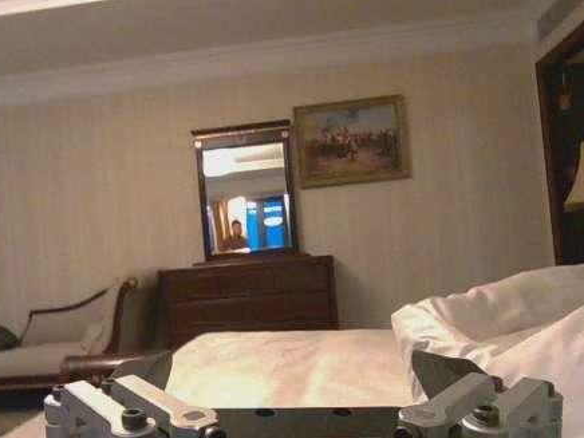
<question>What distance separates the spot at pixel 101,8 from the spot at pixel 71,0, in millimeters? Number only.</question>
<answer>169</answer>
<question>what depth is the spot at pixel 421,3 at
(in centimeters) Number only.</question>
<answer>340.9</answer>
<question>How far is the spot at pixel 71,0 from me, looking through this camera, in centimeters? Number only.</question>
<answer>291.2</answer>
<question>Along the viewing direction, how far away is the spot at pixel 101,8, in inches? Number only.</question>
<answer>119.2</answer>
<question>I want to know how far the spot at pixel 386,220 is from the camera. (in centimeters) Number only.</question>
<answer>365.6</answer>
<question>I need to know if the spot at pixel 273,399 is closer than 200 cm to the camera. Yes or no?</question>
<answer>Yes.</answer>
